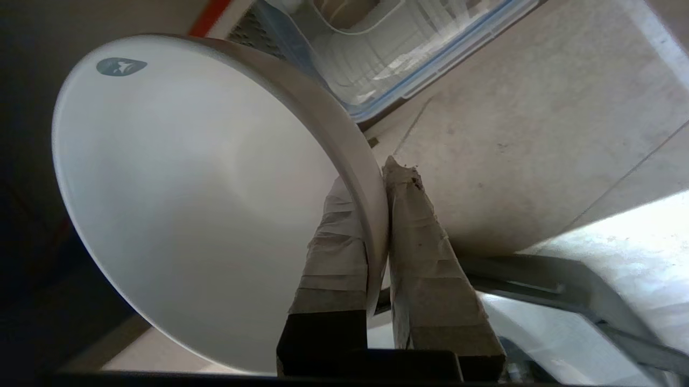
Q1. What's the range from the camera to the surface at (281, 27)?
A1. About 385 millimetres.

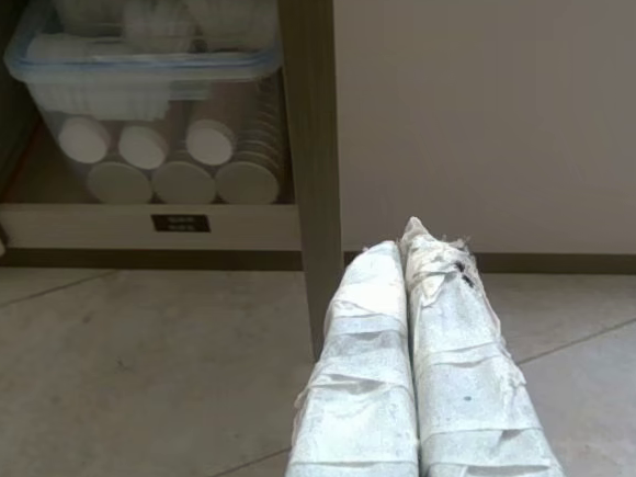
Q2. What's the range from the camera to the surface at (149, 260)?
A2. About 951 millimetres.

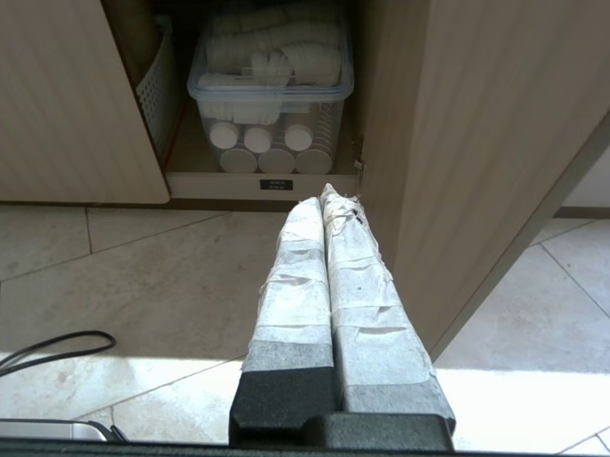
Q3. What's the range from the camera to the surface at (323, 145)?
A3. About 820 millimetres.

